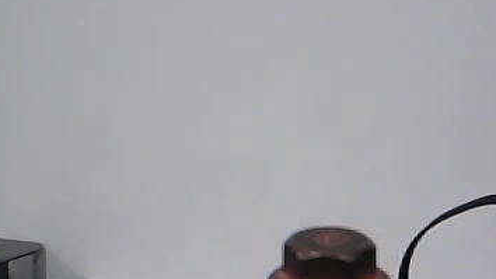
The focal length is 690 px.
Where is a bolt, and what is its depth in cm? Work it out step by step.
Location: (327, 268)
Endpoints: (283, 258), (376, 258)
Size in pixels = 376 − 283 = 93 px
Physical size ≈ 1.5 cm
Depth = focal length × physical size ÷ size in pixels = 690 × 1.5 ÷ 93 = 11.1 cm
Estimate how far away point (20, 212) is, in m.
0.881
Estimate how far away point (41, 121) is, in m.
0.856
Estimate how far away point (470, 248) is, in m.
0.736
